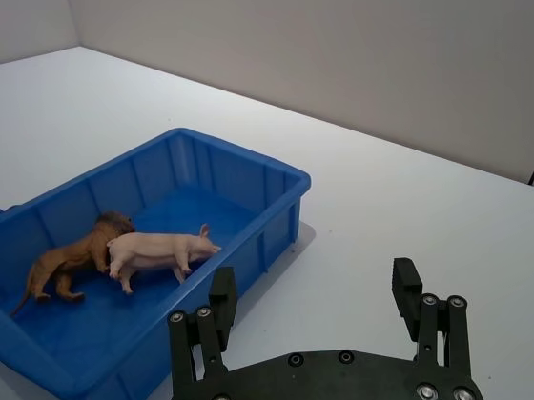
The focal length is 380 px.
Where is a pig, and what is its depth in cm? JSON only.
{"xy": [134, 250], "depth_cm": 31.0}
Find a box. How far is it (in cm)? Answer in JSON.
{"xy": [219, 176], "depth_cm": 41.1}
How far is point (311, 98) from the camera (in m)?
0.596
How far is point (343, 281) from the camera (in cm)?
34.1
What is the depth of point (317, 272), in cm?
34.8
